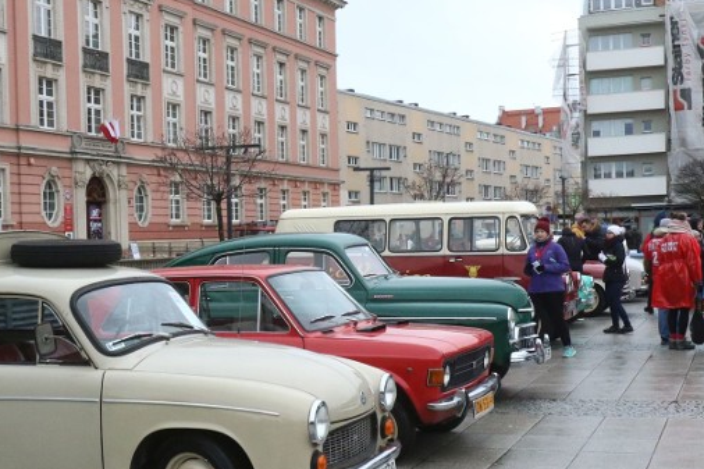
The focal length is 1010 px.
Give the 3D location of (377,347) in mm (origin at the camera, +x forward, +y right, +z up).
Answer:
(8151, 205, -908)

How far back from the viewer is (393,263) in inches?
673

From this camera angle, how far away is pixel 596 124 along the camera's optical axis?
3088 inches

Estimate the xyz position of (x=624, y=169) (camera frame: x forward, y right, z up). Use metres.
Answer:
(78.18, 20.52, 4.91)

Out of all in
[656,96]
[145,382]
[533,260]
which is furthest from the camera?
[656,96]

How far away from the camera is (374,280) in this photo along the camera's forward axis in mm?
11324

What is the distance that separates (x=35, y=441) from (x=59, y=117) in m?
37.5

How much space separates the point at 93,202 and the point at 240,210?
1160 cm

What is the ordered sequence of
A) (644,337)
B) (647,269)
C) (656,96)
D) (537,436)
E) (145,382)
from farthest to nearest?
(656,96)
(647,269)
(644,337)
(537,436)
(145,382)

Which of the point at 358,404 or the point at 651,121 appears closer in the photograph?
the point at 358,404

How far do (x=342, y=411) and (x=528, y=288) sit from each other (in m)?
9.24

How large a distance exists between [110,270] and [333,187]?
2287 inches

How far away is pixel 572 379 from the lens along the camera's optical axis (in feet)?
40.8

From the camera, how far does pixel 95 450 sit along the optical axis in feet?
19.7

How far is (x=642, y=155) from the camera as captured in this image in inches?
3035

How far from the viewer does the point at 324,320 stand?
8611 mm

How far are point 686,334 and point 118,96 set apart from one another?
3409 centimetres

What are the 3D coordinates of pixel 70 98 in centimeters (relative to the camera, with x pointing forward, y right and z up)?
(4210, -1180, 571)

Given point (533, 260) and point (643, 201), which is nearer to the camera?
point (533, 260)

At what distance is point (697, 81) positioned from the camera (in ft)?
232

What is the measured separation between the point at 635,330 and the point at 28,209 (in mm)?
28250

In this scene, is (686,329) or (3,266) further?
(686,329)

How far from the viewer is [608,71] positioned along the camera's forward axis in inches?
3044
